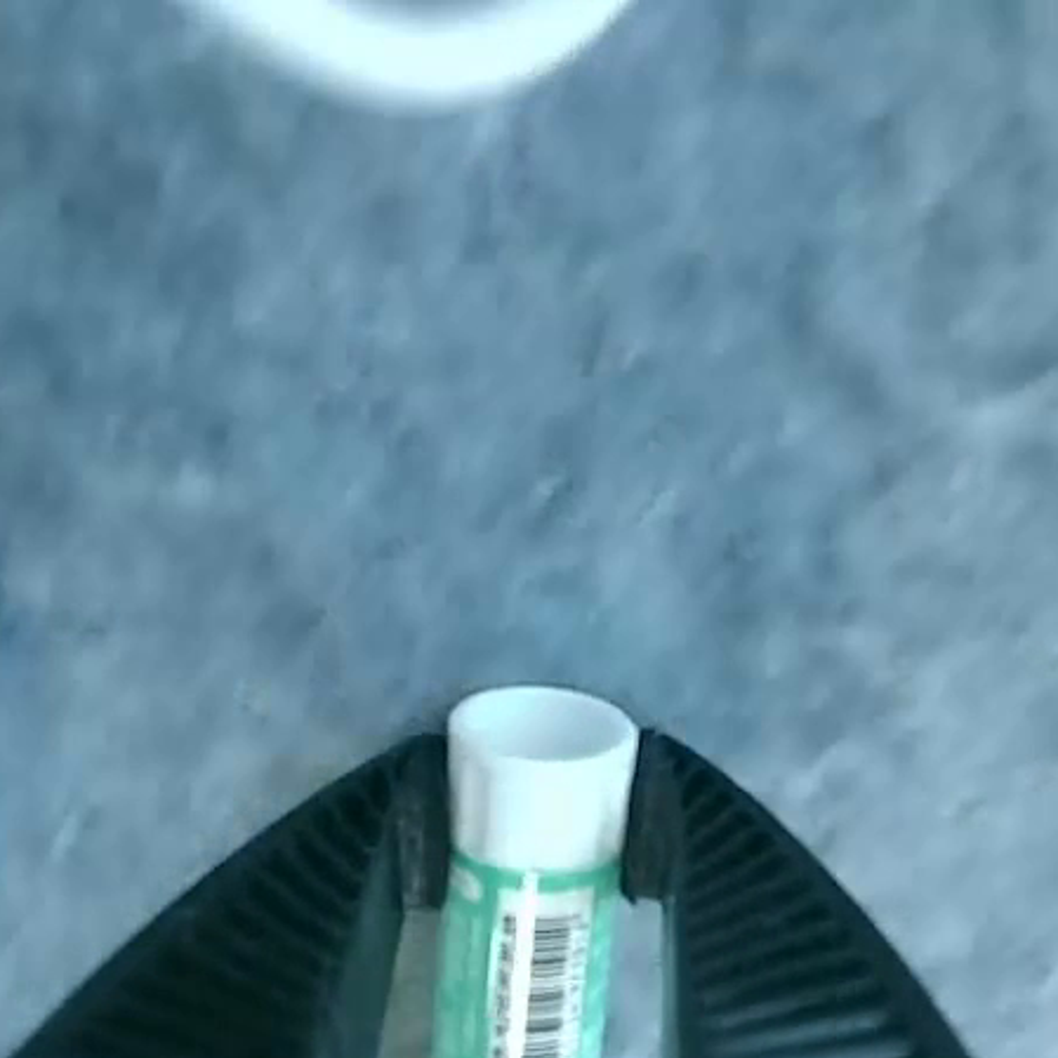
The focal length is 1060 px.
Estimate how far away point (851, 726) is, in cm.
12.0
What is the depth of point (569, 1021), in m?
0.111
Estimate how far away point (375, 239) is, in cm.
10.3
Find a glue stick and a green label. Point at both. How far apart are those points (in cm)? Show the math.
Glue stick: pixel (540, 755), depth ≈ 10.7 cm
Green label: pixel (526, 936), depth ≈ 10.7 cm
Difference in the image plane ≈ 1.8 cm
Depth difference = 10.7 − 10.7 = 0.0 cm
Total distance = √(difference in the image plane² + depth difference²) = √(1.8² + 0.0²) = 1.8 cm
